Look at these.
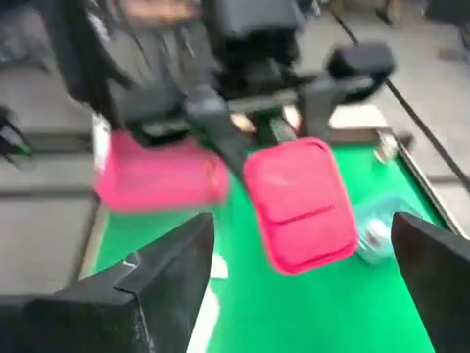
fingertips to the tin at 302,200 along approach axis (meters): 0.05
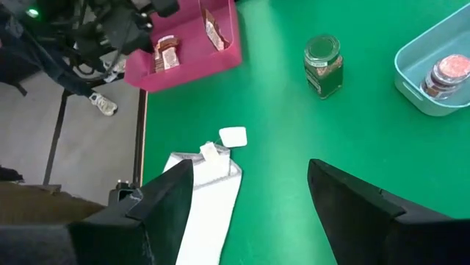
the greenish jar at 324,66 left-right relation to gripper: right
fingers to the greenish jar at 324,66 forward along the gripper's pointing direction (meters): 0.23
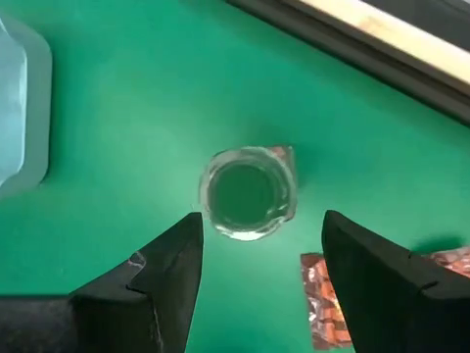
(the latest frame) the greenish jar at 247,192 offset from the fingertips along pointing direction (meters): 0.04
